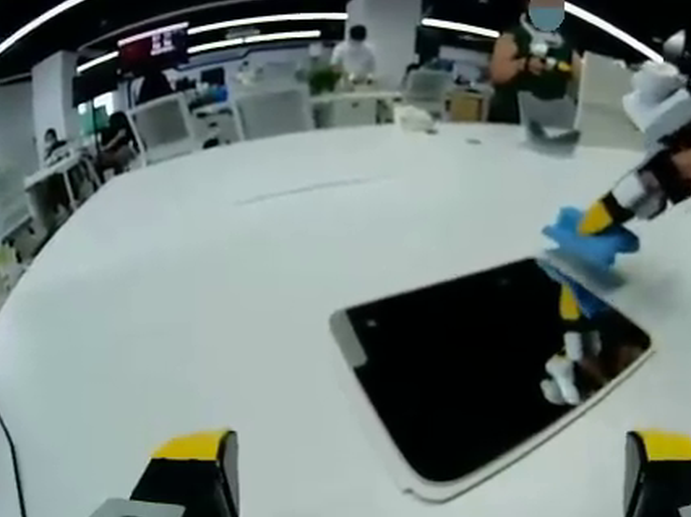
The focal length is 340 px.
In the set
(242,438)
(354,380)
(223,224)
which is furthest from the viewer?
(223,224)

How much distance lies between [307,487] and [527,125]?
105.8 centimetres

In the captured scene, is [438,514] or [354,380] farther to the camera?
[354,380]

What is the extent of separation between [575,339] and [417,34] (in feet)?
13.856

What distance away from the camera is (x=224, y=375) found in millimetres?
228

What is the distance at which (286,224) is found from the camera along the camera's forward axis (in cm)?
44.3

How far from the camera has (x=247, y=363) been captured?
0.237 m

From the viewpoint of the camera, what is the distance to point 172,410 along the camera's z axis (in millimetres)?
201

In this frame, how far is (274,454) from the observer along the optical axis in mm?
172

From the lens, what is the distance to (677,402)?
0.143m

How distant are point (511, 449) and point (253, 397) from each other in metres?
0.162

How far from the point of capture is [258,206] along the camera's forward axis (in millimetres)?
512

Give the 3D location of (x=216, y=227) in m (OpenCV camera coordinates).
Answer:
(-0.182, -0.044, 0.458)

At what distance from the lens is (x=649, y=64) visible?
17.9 centimetres

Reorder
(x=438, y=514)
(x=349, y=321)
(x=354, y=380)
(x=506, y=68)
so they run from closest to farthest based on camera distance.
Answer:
(x=438, y=514), (x=354, y=380), (x=349, y=321), (x=506, y=68)

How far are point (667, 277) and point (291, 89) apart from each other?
5.809ft

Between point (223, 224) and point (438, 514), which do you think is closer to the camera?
point (438, 514)

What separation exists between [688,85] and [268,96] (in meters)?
1.805

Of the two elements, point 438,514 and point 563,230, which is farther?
point 563,230

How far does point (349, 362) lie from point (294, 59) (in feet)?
19.501

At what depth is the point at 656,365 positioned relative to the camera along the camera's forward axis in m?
0.178

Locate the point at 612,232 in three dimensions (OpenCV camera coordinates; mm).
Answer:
(258, -31, 264)

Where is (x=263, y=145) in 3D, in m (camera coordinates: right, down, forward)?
(-0.255, -0.334, 0.974)
